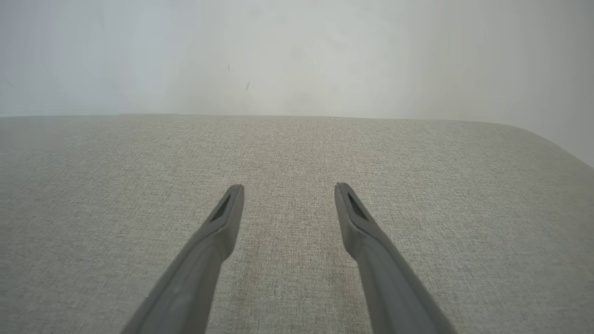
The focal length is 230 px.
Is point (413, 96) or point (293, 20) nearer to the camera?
point (293, 20)

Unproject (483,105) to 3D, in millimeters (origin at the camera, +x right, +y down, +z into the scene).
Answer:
(389, -165, 461)

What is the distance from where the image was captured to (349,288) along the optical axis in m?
0.131

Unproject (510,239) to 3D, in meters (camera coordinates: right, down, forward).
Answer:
(0.153, 0.040, 0.157)

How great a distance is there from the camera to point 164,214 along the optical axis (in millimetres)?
170

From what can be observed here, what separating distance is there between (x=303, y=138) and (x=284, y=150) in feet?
0.122

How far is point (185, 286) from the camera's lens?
6.4 cm

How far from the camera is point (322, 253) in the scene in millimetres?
147

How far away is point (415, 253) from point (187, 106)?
1.721 ft

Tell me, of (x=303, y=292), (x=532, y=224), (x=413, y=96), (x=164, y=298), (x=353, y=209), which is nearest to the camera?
(x=164, y=298)

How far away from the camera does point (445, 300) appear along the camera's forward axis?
0.126m

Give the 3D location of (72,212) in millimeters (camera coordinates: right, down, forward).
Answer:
(-176, 22, 171)

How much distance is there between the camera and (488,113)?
469 millimetres

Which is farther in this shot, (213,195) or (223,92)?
(223,92)

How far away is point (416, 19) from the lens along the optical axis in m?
0.383

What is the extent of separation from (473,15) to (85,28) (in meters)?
0.717

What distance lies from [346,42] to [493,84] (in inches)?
12.08

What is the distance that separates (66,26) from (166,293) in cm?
64.2

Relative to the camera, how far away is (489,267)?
140 millimetres

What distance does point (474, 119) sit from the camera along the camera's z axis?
0.481m

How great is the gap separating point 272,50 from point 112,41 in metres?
0.319

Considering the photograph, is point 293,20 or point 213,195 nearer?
point 213,195

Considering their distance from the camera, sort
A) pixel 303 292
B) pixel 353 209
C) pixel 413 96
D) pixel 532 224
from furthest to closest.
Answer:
pixel 413 96
pixel 532 224
pixel 303 292
pixel 353 209
